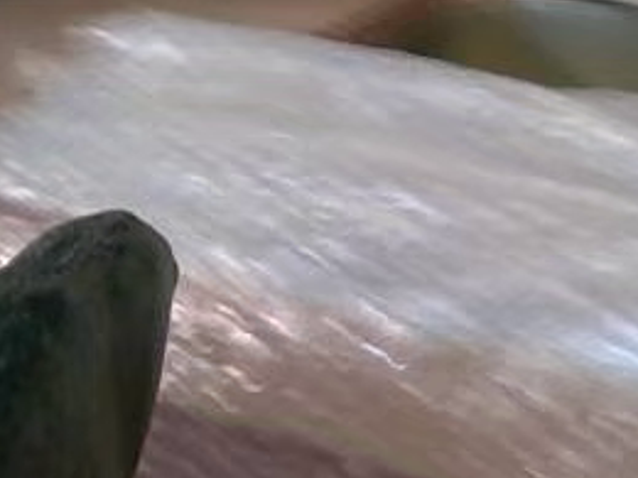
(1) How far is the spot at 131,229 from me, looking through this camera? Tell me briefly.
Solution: The distance between the lens and the spot at 131,229 is 0.097 meters.
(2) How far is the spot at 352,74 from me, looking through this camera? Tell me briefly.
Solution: The distance between the lens and the spot at 352,74 is 0.418 meters.
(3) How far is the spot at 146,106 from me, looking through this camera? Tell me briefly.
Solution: The distance between the lens and the spot at 146,106 is 0.422 meters.
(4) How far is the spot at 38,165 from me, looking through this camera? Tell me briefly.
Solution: The distance between the lens and the spot at 38,165 is 0.391 meters.
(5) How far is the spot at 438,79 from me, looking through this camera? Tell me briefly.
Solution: The distance between the lens and the spot at 438,79 is 0.409 meters.
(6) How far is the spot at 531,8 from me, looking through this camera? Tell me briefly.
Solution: The distance between the lens and the spot at 531,8 is 0.729 meters.
